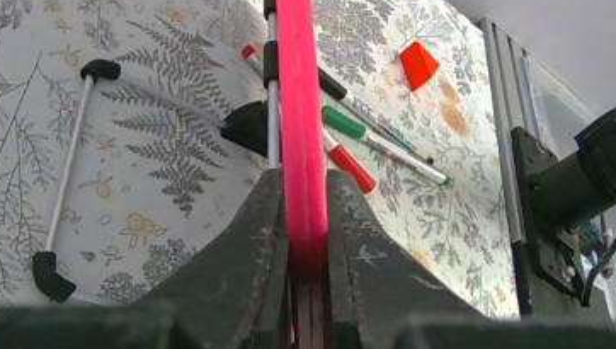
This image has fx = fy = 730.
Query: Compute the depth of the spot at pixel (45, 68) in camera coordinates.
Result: 41.3 cm
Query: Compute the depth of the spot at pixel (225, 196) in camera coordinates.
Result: 45.5 cm
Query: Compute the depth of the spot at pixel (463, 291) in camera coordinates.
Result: 57.1 cm
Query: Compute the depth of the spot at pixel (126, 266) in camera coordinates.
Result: 38.1 cm
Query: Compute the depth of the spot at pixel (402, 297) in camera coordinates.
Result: 8.5 cm
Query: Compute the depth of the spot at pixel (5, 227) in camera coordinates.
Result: 34.9 cm
